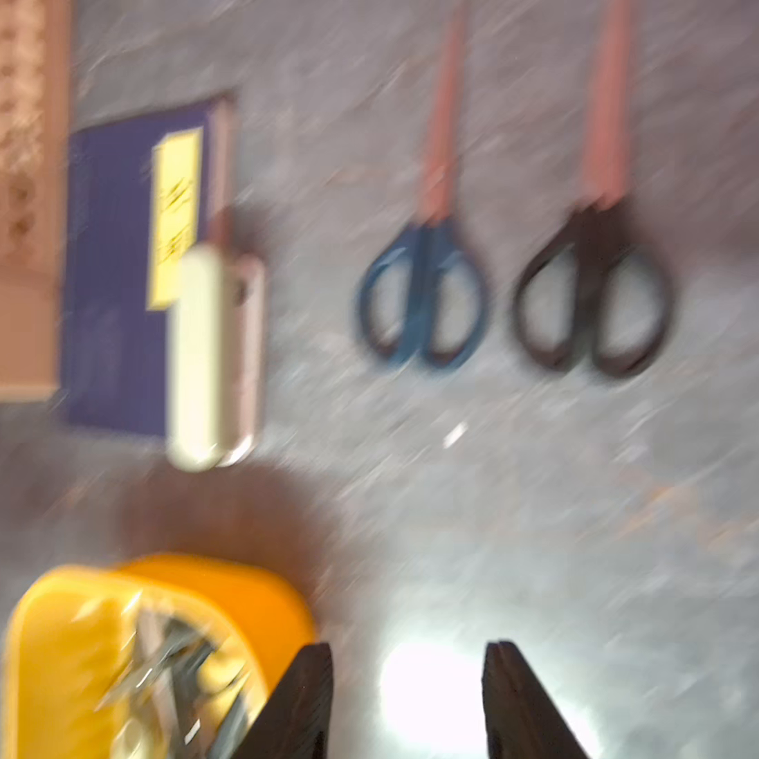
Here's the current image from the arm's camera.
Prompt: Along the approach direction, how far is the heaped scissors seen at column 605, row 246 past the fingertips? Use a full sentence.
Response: In the pointing direction, the distance still to close between the jaws and the heaped scissors seen at column 605, row 246 is 15.0 cm.

